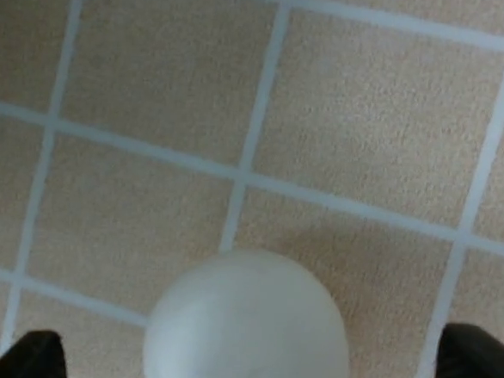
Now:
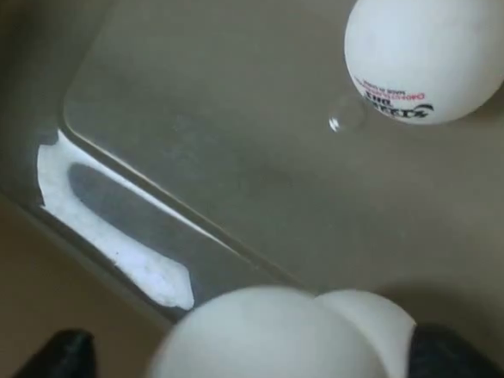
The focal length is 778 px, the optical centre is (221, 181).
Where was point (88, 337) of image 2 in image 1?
on the gripper
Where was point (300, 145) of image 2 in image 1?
out of view
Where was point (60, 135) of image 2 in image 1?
out of view
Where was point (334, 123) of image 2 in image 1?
out of view
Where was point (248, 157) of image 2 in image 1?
out of view
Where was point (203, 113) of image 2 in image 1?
out of view
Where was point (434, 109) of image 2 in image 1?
out of view
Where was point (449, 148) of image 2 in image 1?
out of view
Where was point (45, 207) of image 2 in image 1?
out of view
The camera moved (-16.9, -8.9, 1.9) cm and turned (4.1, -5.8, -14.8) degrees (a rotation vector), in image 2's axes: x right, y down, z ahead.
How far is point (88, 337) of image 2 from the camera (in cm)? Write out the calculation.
In image 1: it moves with the camera, so can't triangulate
Depth by eye ~ 11.4 cm
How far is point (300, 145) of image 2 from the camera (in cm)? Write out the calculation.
In image 1: out of view, so can't triangulate
Depth by eye ~ 21.7 cm
